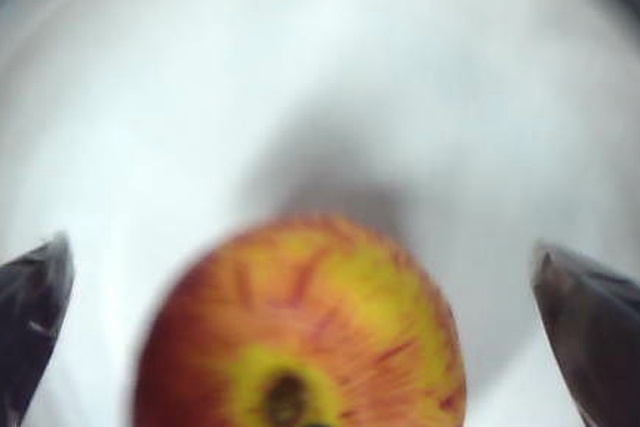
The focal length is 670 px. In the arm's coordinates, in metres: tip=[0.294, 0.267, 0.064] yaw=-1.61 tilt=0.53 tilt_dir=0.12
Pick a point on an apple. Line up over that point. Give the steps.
Apple: pixel (302, 361)
Where the gripper would land: (305, 257)
Offset right in the image ≈ 0.001 m
Offset up in the image ≈ -0.016 m
Image right, in the arm's axes = (cos(yaw), sin(yaw)) = (cos(-1.61), sin(-1.61)) = (-0.039, -0.999)
Image up, in the arm's axes = (-sin(yaw), cos(yaw)) = (0.999, -0.039)
Move = offset right × image right + offset up × image up = 0.001 × (-0.039, -0.999) + (-0.016) × (0.999, -0.039) = (-0.016, 0.000) m
Goal = tip + move = (0.294, 0.267) + (-0.016, 0.000) = (0.278, 0.267) m
Length of the move = √((-0.016)² + 0.000²) = 0.016 m
Already lined up (within 0.02 m)? 0.016 < 0.02, so yes
